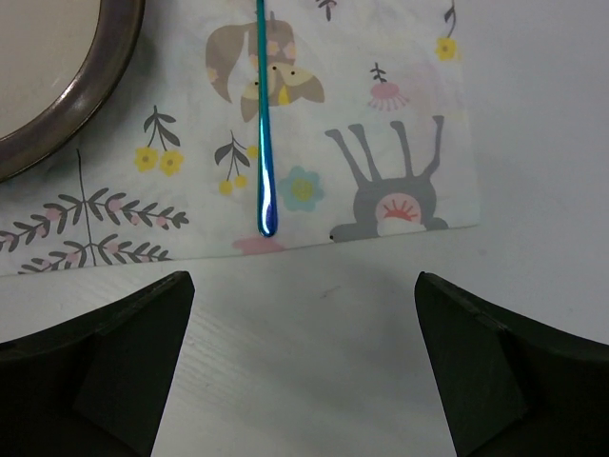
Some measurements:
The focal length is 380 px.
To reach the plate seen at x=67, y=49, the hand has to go left.
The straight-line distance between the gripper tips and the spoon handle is 8.0 cm.
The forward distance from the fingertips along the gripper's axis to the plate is 12.9 cm.
